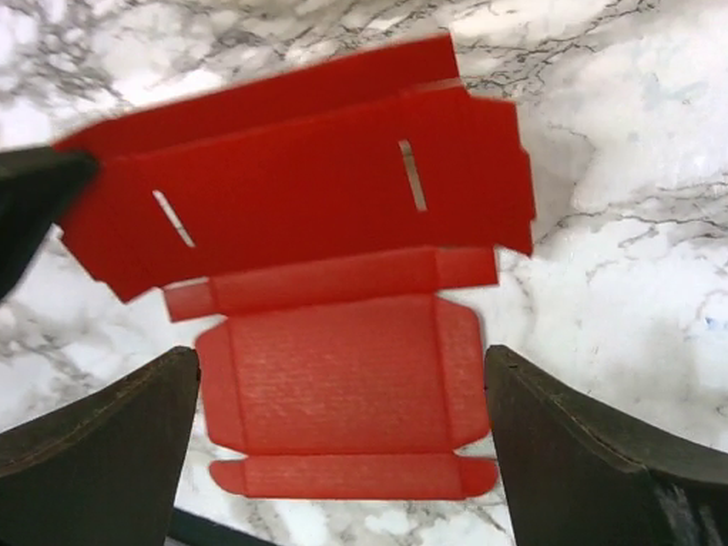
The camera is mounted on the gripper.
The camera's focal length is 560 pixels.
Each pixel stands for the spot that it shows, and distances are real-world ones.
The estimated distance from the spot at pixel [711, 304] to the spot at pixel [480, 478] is 0.128 metres.
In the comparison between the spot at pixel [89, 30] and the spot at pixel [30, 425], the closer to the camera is the spot at pixel [30, 425].
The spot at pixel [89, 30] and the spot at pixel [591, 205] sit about 0.376 metres from each other.
